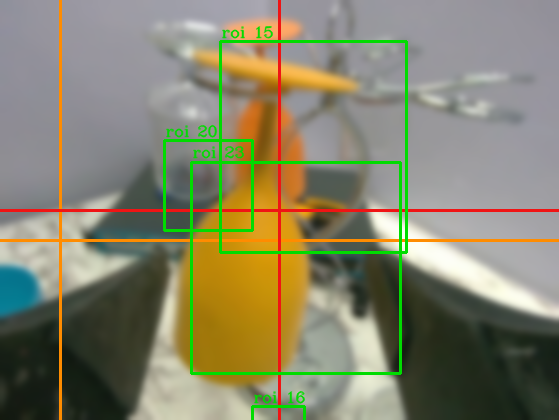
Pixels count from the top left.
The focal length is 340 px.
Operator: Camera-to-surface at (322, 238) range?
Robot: 32cm
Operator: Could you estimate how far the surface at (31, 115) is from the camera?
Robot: 57cm
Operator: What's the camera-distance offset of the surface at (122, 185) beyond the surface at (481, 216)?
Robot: 15cm
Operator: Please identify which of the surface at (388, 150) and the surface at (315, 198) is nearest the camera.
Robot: the surface at (388, 150)
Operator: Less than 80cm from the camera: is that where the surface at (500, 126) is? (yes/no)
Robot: yes
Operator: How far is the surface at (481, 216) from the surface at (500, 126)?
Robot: 15cm
